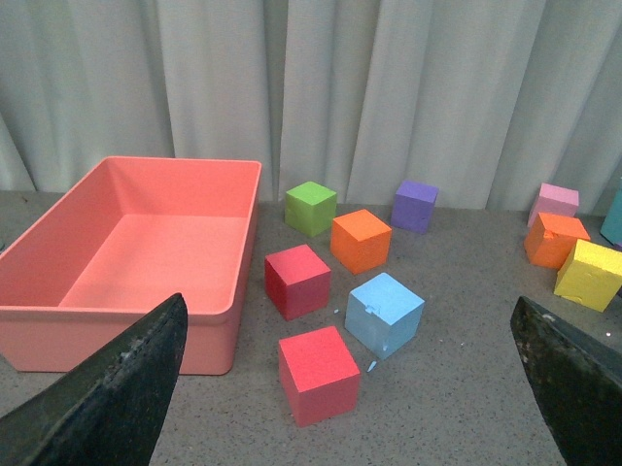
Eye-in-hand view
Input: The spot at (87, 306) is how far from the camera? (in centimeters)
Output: Approx. 47.5cm.
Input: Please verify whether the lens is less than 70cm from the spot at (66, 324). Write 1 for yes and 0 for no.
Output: 1
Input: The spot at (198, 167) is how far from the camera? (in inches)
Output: Approx. 24.1in.
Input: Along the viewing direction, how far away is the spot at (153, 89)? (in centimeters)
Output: Approx. 63.4cm.
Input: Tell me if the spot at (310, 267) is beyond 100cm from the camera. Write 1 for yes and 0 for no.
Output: 0
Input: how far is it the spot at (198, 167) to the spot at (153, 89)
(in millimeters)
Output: Approx. 157mm.
